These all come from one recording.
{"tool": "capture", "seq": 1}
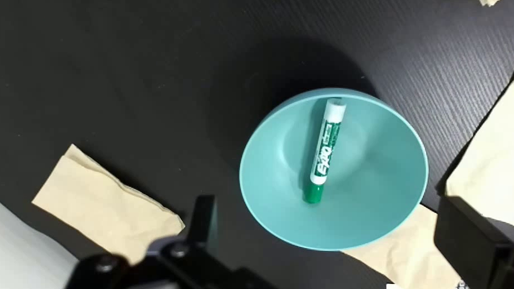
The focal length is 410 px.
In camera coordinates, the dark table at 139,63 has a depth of 41 centimetres.
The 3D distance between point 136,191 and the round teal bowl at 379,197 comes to 28 centimetres.
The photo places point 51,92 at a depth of 43 centimetres.
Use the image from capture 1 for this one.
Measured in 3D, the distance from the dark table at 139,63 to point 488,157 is 38 centimetres.
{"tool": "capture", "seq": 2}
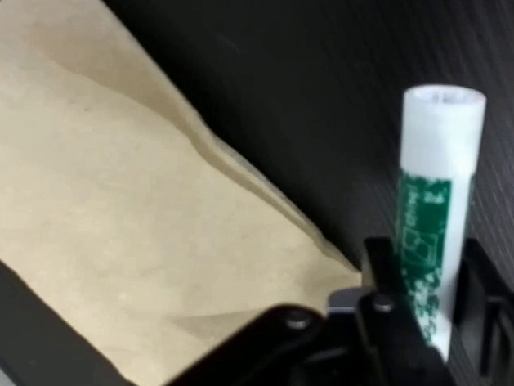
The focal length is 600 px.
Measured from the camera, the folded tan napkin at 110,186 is 22 centimetres away.
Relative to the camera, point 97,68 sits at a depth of 20 centimetres.
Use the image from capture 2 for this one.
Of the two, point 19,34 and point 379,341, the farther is point 19,34.
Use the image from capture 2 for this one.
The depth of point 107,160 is 21 centimetres.
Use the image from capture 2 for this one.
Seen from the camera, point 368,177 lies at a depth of 20 centimetres.
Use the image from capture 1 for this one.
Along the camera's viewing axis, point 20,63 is 42 centimetres out.
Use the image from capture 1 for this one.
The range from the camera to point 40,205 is 50 centimetres.
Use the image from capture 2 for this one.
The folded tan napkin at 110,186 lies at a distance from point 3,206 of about 5 centimetres.
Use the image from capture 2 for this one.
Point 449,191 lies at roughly 13 centimetres from the camera.
